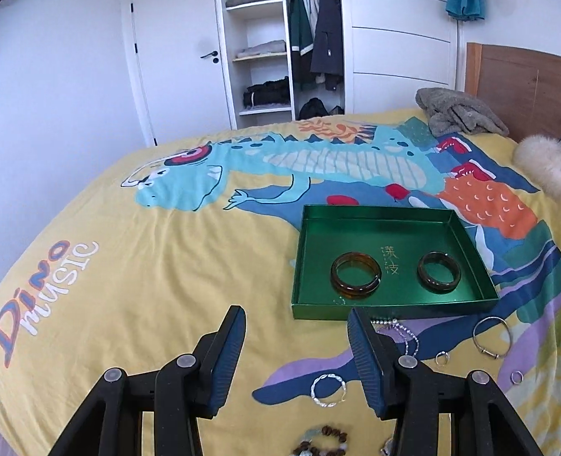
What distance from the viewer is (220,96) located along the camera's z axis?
6.439 feet

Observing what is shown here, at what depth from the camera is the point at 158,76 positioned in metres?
1.86

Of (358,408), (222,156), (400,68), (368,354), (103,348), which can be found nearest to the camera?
(368,354)

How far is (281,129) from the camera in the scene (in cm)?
101.5

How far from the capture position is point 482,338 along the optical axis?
0.803 feet

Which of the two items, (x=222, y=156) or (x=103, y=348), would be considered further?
(x=222, y=156)

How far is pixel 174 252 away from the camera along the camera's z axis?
17.67 inches

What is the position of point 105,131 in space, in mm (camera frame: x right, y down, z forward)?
(-1503, -844, 1711)

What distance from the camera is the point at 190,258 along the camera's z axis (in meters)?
0.43

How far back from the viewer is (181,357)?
74 mm

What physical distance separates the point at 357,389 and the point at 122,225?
2.012ft

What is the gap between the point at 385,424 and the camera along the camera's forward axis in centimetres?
19.5

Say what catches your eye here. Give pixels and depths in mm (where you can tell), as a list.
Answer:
- amber bangle (356, 278)
- dark green bangle (439, 272)
- twisted silver ring (328, 390)
- beaded bracelet (322, 452)
- silver bracelet (492, 339)
- yellow dinosaur bedspread (145, 286): 392 mm

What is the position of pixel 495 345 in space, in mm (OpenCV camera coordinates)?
(292, 155, 228)

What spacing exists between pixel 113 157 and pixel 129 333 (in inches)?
83.86

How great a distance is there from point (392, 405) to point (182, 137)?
2557 millimetres

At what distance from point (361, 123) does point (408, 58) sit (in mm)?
708

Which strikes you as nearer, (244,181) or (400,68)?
(244,181)
